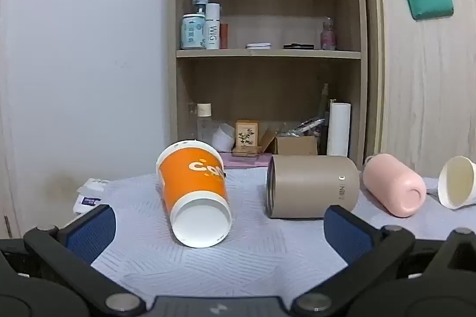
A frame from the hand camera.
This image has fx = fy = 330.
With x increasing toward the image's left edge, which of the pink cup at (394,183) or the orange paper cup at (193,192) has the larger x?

The orange paper cup.

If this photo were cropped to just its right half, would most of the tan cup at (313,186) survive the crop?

Yes.

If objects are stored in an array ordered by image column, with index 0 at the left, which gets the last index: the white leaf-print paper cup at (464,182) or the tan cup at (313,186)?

The white leaf-print paper cup.

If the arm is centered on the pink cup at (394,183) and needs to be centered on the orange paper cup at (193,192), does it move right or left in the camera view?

Left.

